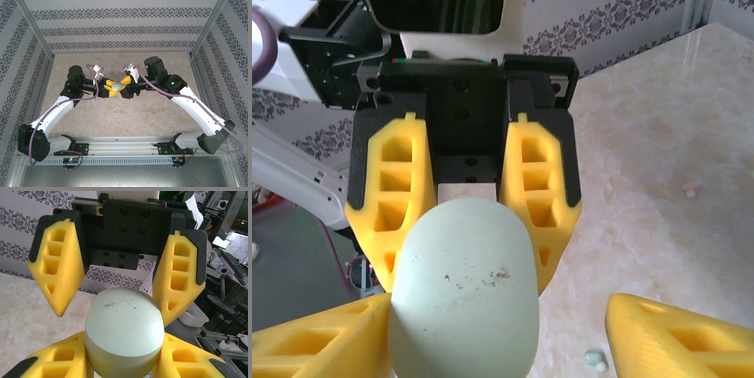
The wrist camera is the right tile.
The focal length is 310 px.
What's the distance to point (740, 351) from the camera position, in mm?
61 millimetres.

Find the distance between point (740, 351) and the earbuds at pixel (594, 359). Report lengths in mm.
357 millimetres.

How much extra distance from the camera does point (729, 307) have compared with point (507, 114), in mm?
245 millimetres.

Estimate the camera's range to the earbuds at pixel (594, 359). Report lengths in mm.
368 millimetres.

